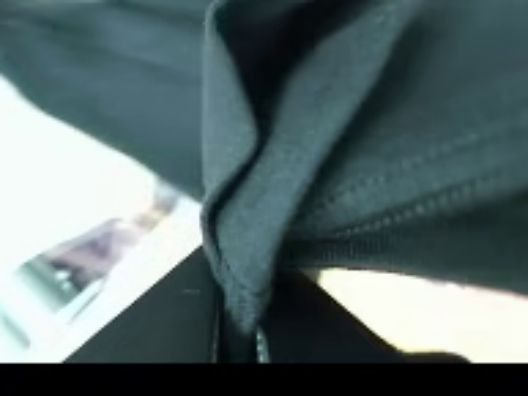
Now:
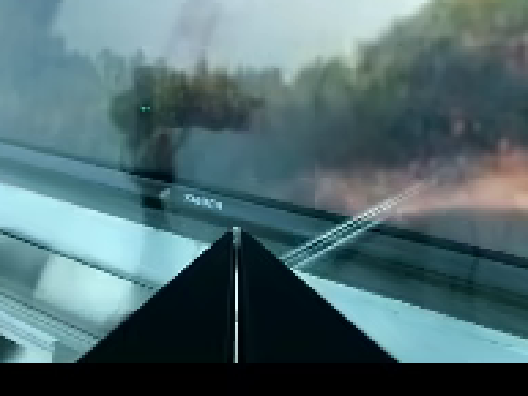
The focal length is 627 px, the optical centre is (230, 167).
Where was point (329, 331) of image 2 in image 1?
on the gripper
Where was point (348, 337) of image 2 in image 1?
on the gripper
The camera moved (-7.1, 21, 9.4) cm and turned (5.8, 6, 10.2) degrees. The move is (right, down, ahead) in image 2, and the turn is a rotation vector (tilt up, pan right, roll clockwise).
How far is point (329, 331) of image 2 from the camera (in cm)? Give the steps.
Same point in image 1: it moves with the camera, so can't triangulate
Depth by eye ~ 15.1 cm
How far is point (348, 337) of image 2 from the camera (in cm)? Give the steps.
Same point in image 1: it moves with the camera, so can't triangulate
Depth by eye ~ 14.9 cm
